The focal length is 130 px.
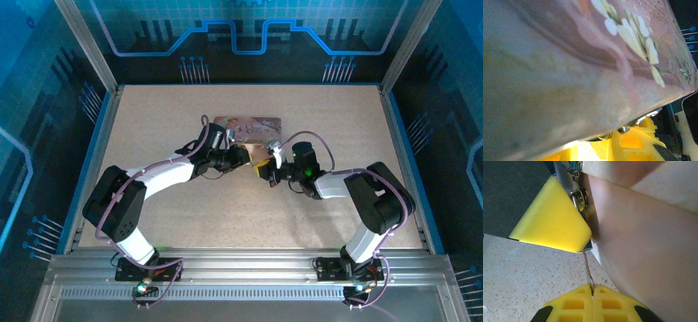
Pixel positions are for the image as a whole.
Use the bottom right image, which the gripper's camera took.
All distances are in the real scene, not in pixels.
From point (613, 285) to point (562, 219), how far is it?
13.3 centimetres

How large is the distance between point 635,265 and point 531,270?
0.779ft

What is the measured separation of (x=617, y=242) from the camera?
7.3cm

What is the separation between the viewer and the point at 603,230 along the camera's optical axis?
84 mm

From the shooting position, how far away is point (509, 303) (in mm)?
226

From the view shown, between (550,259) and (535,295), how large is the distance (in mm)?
67

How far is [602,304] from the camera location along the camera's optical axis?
0.070 m

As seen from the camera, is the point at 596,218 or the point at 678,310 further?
the point at 596,218

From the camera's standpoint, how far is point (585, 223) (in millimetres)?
76

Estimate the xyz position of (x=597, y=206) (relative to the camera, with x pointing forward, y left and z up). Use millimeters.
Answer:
(81, -4, 22)

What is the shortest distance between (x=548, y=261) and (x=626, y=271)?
0.204 metres

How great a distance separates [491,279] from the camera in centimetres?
29.0

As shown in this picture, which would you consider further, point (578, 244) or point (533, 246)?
point (533, 246)

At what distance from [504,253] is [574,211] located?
13.56 inches

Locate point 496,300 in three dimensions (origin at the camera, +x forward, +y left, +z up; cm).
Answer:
(24.2, 17.6, -10.8)

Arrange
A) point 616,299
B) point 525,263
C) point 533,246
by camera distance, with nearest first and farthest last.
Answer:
1. point 616,299
2. point 525,263
3. point 533,246

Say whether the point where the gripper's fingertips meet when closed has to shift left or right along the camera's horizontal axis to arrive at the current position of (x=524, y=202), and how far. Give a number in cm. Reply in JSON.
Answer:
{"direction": "left", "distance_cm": 3.1}

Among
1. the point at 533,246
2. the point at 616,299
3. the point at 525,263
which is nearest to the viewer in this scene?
the point at 616,299

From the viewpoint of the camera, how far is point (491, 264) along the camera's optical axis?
0.326 metres

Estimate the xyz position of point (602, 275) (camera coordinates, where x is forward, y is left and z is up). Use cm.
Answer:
(18.7, -1.7, -4.6)

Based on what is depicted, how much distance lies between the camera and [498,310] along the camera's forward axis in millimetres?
225

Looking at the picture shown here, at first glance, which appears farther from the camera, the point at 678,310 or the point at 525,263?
the point at 525,263

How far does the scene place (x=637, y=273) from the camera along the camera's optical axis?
2.52 inches

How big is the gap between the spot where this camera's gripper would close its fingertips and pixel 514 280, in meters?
0.226

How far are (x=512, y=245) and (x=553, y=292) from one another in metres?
0.216

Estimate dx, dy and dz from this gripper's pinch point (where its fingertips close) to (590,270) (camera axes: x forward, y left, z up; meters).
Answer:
(0.107, 0.002, -0.007)

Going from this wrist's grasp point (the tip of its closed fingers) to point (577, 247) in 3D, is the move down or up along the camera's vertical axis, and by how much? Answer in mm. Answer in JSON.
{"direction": "up", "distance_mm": 32}
